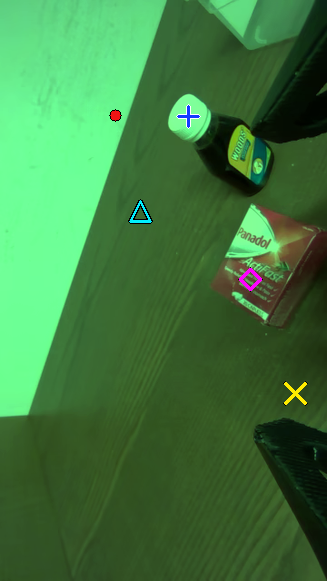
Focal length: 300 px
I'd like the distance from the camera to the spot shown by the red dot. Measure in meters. About 0.561 m from the camera.
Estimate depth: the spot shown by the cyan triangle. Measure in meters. Somewhere near 0.470 m.
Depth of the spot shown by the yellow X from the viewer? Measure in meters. Depth: 0.237 m.
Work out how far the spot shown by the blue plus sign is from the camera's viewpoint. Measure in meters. 0.231 m from the camera.
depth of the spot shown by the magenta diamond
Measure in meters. About 0.250 m from the camera.
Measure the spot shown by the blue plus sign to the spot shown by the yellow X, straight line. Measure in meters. Straight line: 0.236 m.
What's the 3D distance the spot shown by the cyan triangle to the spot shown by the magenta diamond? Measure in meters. My estimate is 0.272 m.
